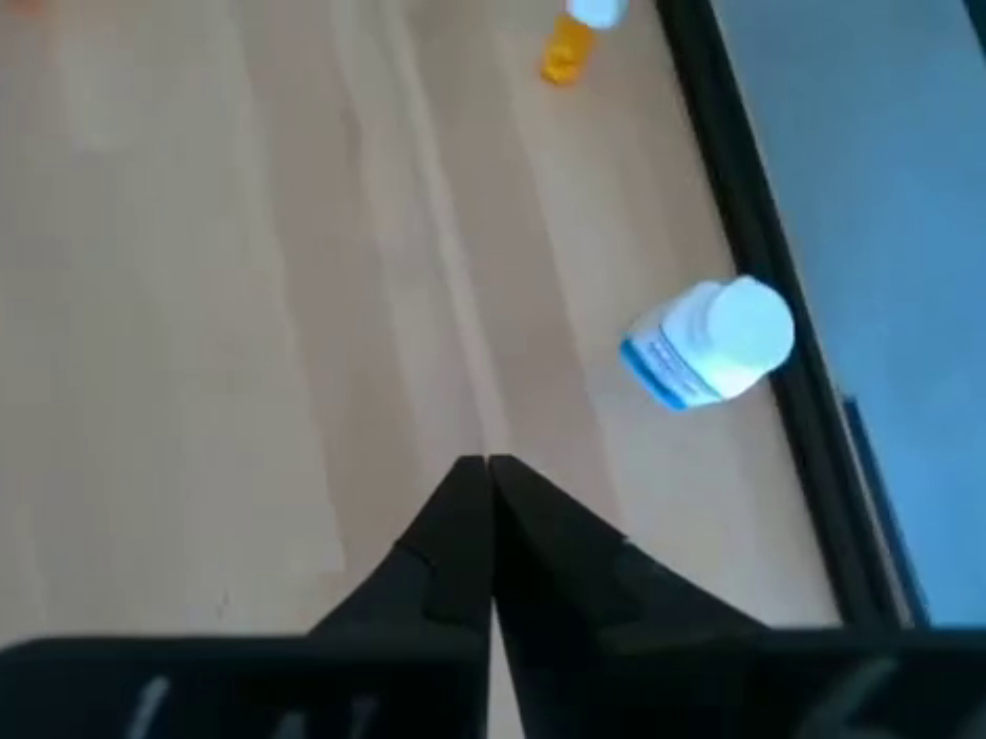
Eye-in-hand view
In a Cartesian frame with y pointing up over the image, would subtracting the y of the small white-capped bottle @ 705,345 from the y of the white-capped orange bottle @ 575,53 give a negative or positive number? positive
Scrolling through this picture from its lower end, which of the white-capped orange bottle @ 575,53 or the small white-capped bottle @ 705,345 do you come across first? the small white-capped bottle
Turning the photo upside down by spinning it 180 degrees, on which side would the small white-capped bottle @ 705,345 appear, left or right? left
